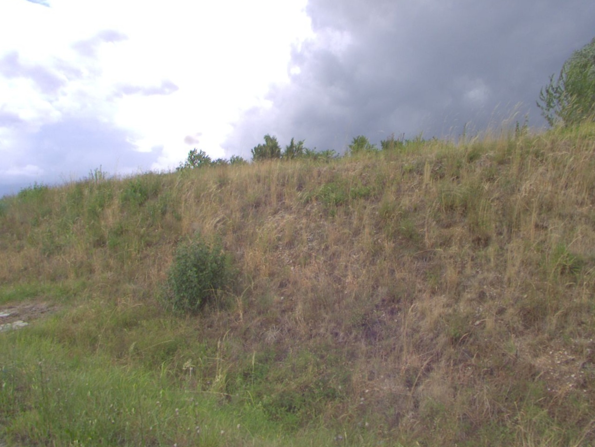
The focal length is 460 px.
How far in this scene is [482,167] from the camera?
8209mm

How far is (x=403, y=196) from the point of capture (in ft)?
27.6

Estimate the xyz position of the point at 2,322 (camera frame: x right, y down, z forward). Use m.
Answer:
(-5.01, 1.63, 7.91)

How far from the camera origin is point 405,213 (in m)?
7.81

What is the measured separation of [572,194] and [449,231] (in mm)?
1794

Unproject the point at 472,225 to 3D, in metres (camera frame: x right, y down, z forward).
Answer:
(2.63, 0.03, 6.91)

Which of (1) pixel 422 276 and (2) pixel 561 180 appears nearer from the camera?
(1) pixel 422 276

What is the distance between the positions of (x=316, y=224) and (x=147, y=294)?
331 centimetres

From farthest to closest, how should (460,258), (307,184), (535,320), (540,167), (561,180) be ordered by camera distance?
(307,184), (540,167), (561,180), (460,258), (535,320)

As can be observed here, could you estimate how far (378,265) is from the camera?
267 inches

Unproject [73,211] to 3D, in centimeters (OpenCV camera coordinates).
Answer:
(-670, -35, 1392)

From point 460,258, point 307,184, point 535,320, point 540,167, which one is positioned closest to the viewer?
point 535,320

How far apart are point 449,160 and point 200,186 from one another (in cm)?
601

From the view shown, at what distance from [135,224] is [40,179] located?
10149mm

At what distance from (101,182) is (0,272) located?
4658 mm

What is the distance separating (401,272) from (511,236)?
1.65 metres

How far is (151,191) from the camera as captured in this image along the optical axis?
1311cm

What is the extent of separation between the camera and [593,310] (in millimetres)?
5117

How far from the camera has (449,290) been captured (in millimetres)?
6029

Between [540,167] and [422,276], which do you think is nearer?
[422,276]

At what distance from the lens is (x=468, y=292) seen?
5.94 m

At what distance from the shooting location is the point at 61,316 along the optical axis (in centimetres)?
790

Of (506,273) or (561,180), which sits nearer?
(506,273)
